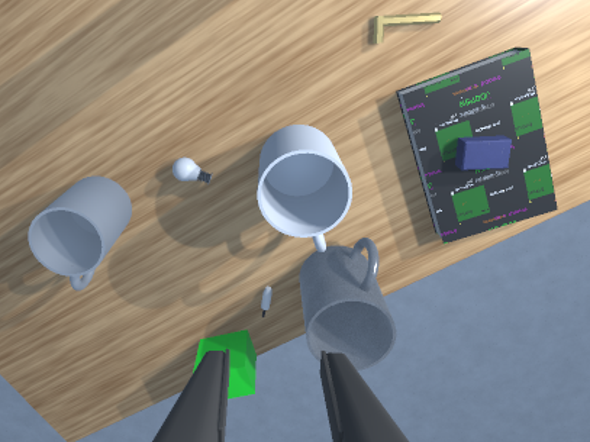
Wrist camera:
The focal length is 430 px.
Range to point (x=354, y=126)?

about 18.0 inches

What depth does the camera see point (x=454, y=206) at?

about 18.7 inches

In this image, which is closer: the plug near (x=266, y=300) or the bulb near (x=189, y=171)?

the bulb

Am I right that the hex key near (x=402, y=21) is closer to the camera than the mug near (x=303, y=183), or not?

yes

Give the depth of the book near (x=480, y=112) relative to the camera.

about 17.1 inches

How far off is the book near (x=480, y=112) from point (x=458, y=3)?

about 4.1 inches

